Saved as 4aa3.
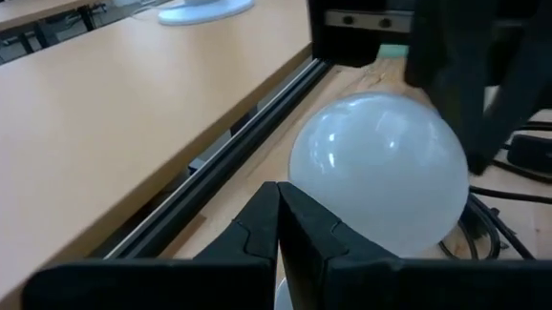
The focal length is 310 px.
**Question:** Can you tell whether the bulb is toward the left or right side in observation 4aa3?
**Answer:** Right

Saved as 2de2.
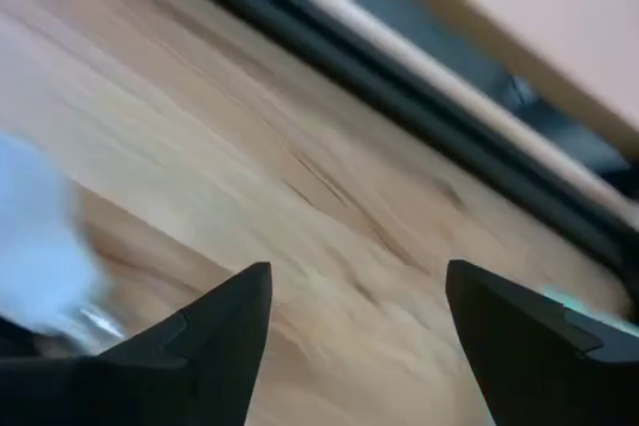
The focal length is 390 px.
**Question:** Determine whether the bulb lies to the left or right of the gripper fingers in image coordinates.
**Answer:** Left

